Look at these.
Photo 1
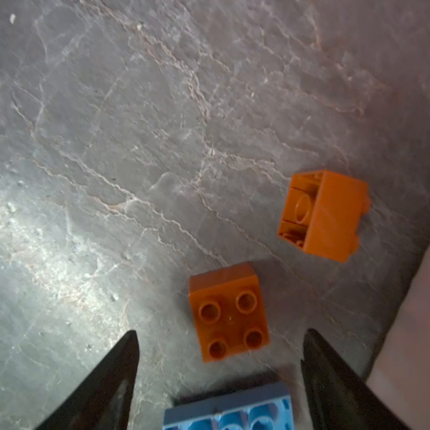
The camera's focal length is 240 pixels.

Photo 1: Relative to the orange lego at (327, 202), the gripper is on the left.
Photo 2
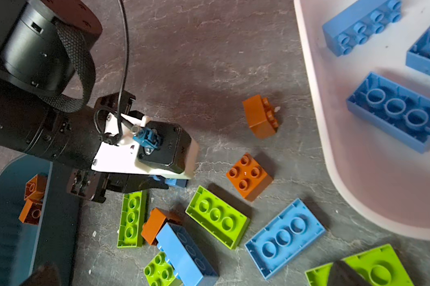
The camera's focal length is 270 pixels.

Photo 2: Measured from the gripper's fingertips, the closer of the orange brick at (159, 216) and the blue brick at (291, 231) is the blue brick.
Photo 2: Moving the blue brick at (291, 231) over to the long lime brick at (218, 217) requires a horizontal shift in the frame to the left.
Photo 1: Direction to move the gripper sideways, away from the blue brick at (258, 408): left.
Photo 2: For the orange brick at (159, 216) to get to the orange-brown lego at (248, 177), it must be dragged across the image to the right.
